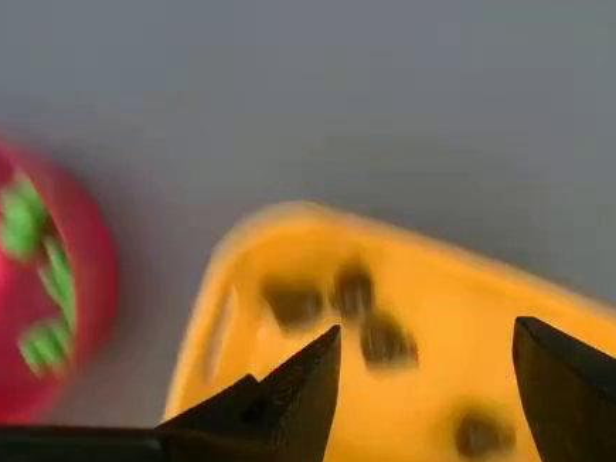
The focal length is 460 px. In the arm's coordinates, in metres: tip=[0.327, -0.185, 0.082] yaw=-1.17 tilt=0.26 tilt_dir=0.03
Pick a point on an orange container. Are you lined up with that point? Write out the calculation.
Orange container: pixel (412, 326)
Spot straight below the gripper: (379, 284)
Gap right in the picture ≈ 0.014 m
Gap up in the picture ≈ -0.019 m
Picture right, in the arm's axes = (cos(yaw), sin(yaw)) = (cos(-1.17), sin(-1.17)) = (0.390, -0.921)
Picture up, in the arm's axes = (-sin(yaw), cos(yaw)) = (0.921, 0.390)
Move = gap right × picture right + gap up × picture up = 0.014 × (0.390, -0.921) + (-0.019) × (0.921, 0.390) = (-0.012, -0.020) m
Target = tip + move = (0.327, -0.185) + (-0.012, -0.020) = (0.315, -0.205) m
Length of the move = √((-0.012)² + (-0.020)²) = 0.023 m
Lined up (within 0.02 m)? 0.023 ≥ 0.02, so no
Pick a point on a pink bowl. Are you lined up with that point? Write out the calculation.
Pink bowl: pixel (2, 269)
Spot straight below the gripper: (379, 284)
Gap right in the picture ≈ -0.155 m
Gap up in the picture ≈ 0.007 m
Picture right, in the arm's axes = (cos(yaw), sin(yaw)) = (cos(-1.17), sin(-1.17)) = (0.390, -0.921)
Picture up, in the arm's axes = (-sin(yaw), cos(yaw)) = (0.921, 0.390)
Move = gap right × picture right + gap up × picture up = -0.155 × (0.390, -0.921) + 0.007 × (0.921, 0.390) = (-0.054, 0.145) m
Target = tip + move = (0.327, -0.185) + (-0.054, 0.145) = (0.273, -0.040) m
Length of the move = √((-0.054)² + 0.145²) = 0.155 m
Lined up (within 0.02 m)? 0.155 ≥ 0.02, so no
